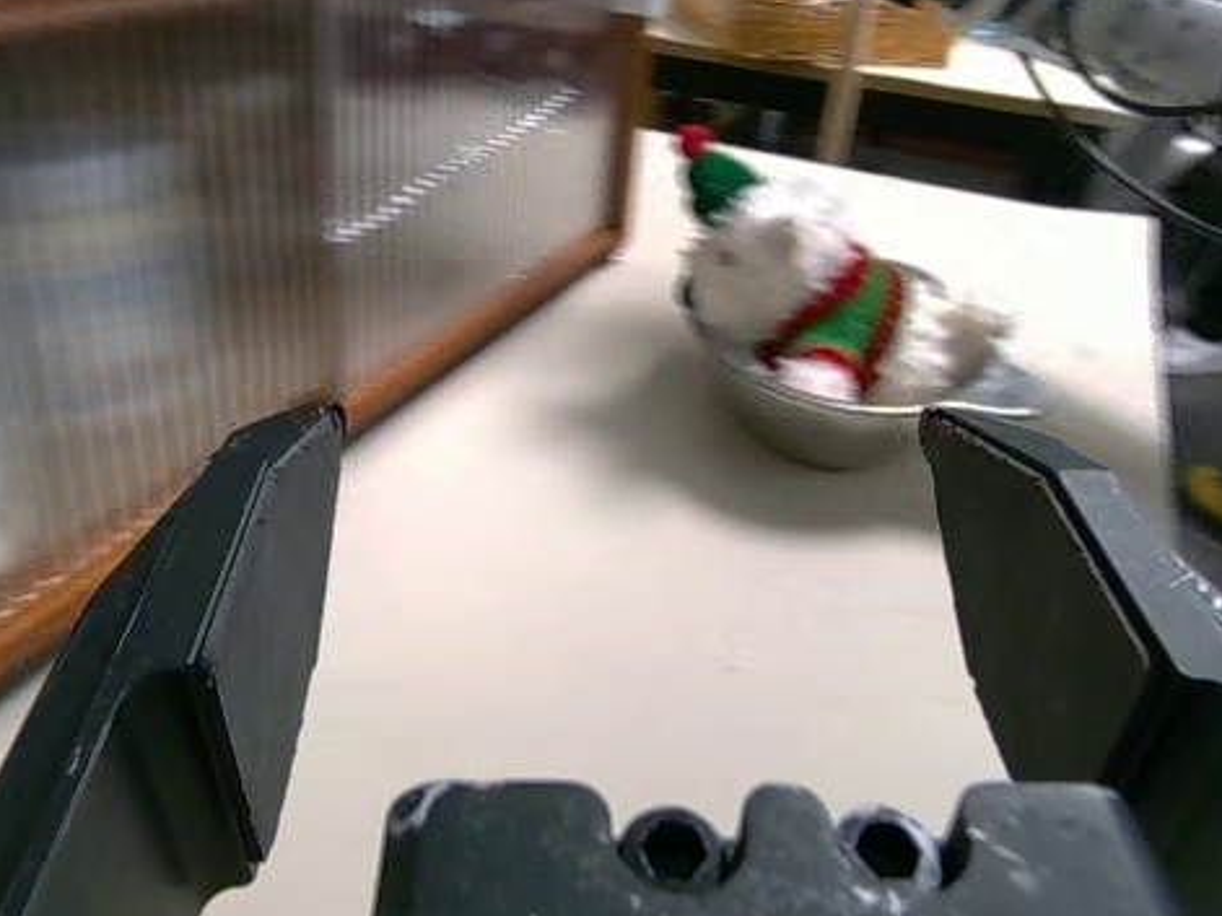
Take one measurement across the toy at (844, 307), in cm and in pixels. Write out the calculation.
True size ≈ 12.3 cm
Endpoints: (691, 202), (958, 386)
Size in the image = sqrt((958 - 691)^2 + (386 - 202)^2) = 324 px
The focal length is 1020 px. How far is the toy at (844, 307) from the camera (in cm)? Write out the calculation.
Depth = focal length * true size / size in the image = 1020 * 12.3 / 324 = 38.7 cm
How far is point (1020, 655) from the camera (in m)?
0.087
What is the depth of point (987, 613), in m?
0.096
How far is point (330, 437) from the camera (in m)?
0.102
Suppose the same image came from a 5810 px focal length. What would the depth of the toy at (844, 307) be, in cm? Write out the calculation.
Depth = focal length * true size / size in the image = 5810 * 12.3 / 324 = 220.6 cm
